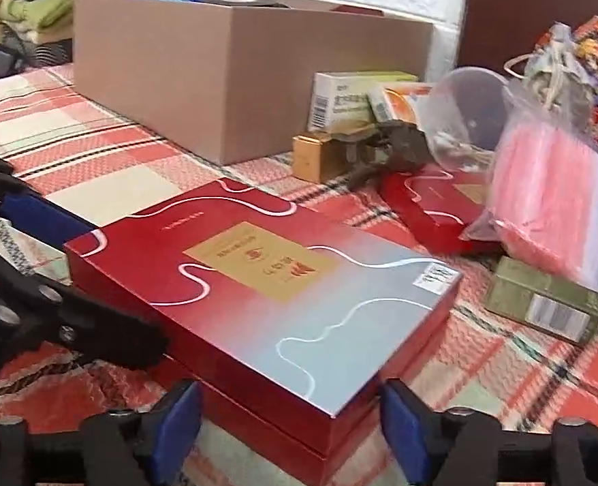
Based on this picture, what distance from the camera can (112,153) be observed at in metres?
0.38

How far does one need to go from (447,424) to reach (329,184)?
0.28m

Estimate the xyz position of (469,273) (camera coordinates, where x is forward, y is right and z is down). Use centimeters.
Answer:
(27.5, 9.6, 1.7)

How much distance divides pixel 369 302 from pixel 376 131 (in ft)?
0.72

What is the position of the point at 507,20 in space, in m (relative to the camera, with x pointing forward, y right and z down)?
(0.407, 0.189, -0.205)

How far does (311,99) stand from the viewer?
0.40 m

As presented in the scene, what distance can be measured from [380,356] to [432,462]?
0.169 ft

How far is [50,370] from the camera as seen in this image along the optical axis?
0.597 feet

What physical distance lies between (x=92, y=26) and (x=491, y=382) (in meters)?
0.49

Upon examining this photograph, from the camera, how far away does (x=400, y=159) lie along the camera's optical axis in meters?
0.35

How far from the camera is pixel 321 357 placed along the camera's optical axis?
14.0 centimetres

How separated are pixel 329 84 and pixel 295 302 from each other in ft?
0.89

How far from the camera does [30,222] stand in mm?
204

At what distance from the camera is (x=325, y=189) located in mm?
354

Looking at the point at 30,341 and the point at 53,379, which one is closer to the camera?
the point at 30,341

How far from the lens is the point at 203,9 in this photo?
0.33m

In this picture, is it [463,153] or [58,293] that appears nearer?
[58,293]

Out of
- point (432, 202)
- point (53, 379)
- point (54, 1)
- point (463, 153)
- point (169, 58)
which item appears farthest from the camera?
point (54, 1)

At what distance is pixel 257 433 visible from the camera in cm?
15.1

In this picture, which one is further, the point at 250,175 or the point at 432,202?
the point at 250,175

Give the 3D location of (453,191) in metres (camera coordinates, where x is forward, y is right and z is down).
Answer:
(0.325, 0.102, -0.034)

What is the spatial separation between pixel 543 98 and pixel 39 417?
0.37 m

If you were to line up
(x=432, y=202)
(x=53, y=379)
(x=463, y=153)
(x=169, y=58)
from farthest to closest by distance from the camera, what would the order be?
(x=463, y=153) > (x=169, y=58) > (x=432, y=202) > (x=53, y=379)
